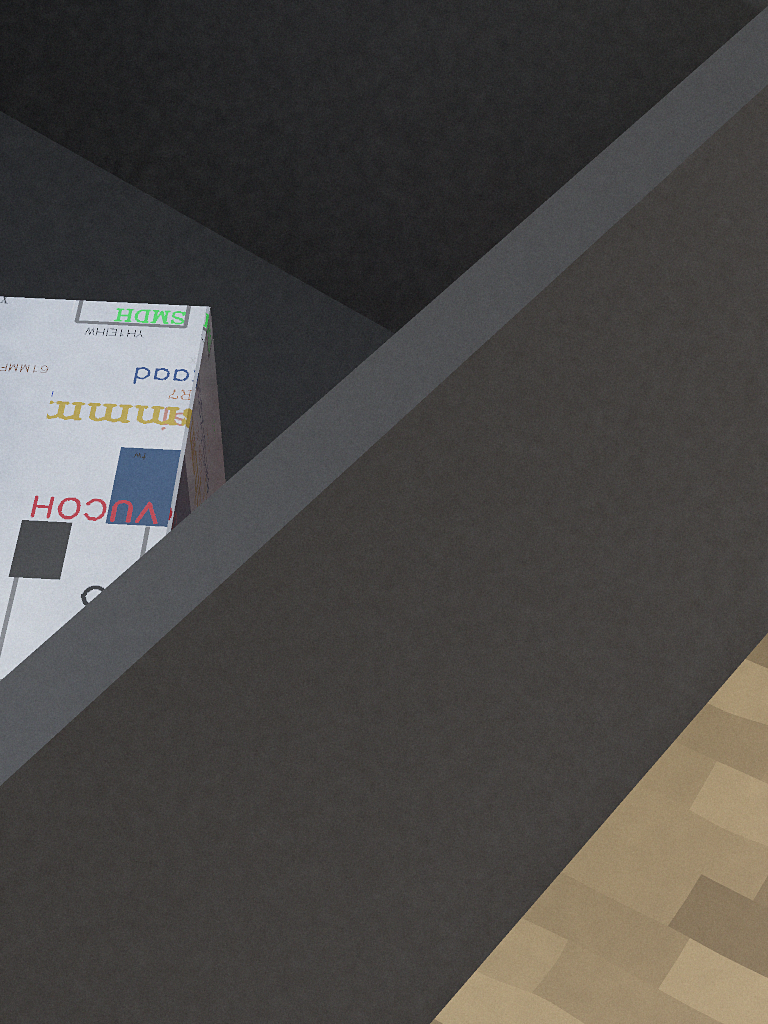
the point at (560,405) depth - 38.4cm
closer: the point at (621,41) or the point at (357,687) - the point at (357,687)
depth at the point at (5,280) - 67.0cm
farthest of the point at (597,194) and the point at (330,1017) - the point at (330,1017)
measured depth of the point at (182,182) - 67.9cm
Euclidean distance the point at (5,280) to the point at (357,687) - 33.5cm
